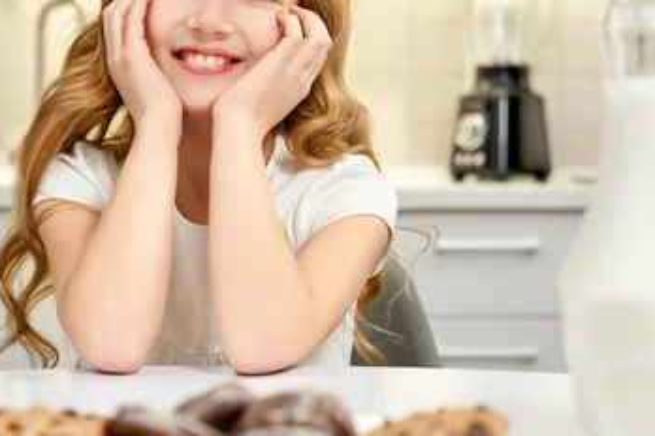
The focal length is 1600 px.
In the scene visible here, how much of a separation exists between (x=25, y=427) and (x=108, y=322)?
55cm

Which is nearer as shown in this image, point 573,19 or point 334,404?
point 334,404

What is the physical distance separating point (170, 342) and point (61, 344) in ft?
1.97

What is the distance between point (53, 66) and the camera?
10.5ft

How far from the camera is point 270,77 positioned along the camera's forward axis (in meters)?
1.56

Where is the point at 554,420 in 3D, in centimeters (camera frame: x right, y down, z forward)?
(14, 13, 101)

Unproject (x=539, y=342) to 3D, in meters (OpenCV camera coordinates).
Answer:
(0.38, 0.23, 2.89)

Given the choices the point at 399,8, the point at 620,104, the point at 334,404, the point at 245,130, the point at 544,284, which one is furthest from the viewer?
the point at 399,8

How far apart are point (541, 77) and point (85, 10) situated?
98cm

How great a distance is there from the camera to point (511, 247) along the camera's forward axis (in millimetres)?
2855

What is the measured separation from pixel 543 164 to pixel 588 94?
0.39m

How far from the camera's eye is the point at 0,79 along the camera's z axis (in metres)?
3.42

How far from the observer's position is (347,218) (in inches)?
60.9

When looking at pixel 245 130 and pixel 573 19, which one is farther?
pixel 573 19

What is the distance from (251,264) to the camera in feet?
4.53

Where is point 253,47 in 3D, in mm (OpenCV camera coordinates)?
(-75, -172, 1619)

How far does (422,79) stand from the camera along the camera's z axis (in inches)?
135

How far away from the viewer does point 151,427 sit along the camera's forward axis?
0.71 m

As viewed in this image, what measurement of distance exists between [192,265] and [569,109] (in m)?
1.88

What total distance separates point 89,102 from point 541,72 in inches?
72.3

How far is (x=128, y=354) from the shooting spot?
4.20 ft

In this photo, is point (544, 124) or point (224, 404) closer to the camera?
point (224, 404)

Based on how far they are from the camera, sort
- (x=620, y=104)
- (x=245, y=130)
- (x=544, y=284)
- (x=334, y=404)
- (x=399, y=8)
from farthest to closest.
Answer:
(x=399, y=8) → (x=544, y=284) → (x=245, y=130) → (x=620, y=104) → (x=334, y=404)
